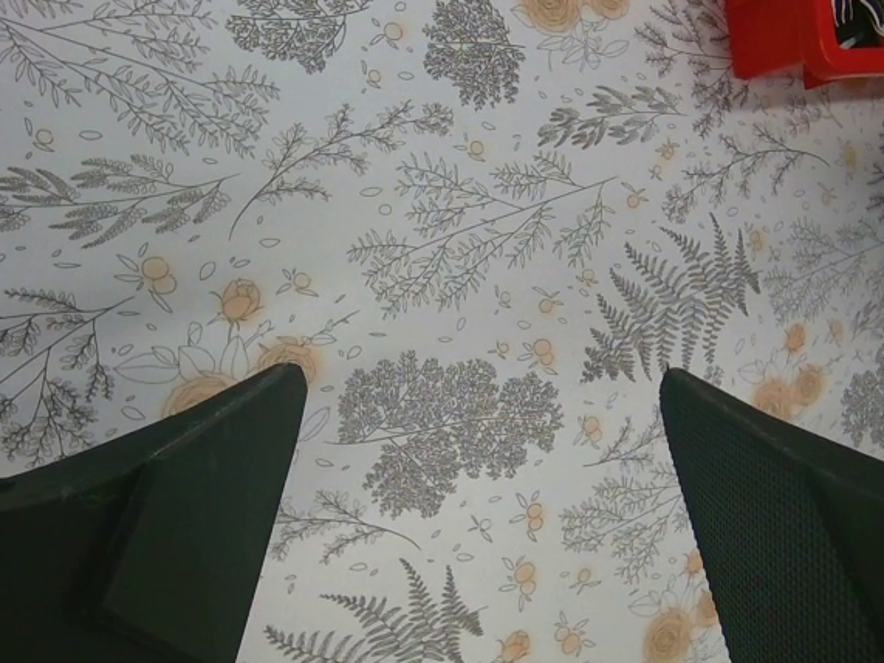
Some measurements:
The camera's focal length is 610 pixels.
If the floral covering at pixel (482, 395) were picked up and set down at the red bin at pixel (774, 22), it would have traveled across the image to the right.
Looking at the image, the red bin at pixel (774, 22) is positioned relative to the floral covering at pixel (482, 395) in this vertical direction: up.
